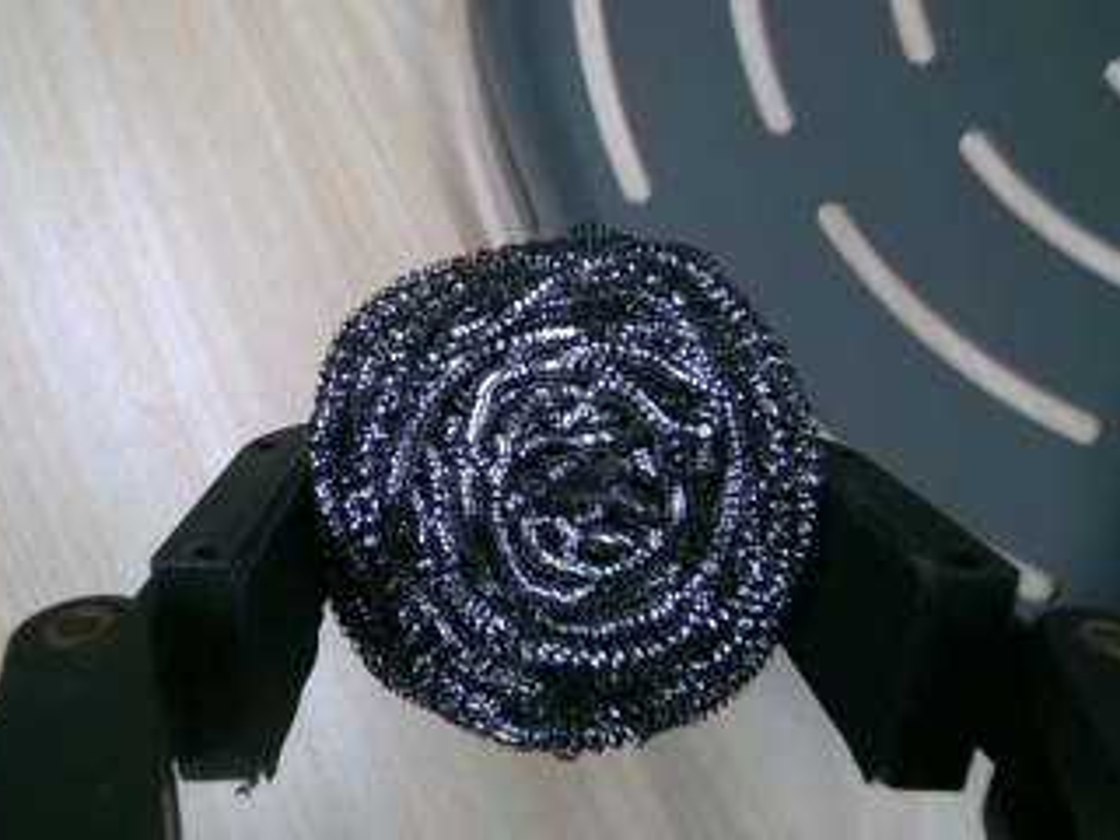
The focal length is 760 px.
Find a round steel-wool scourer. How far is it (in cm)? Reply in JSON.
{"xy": [565, 449], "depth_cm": 6.5}
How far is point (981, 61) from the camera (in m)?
0.19
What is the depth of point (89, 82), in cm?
19.8
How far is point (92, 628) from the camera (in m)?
0.06
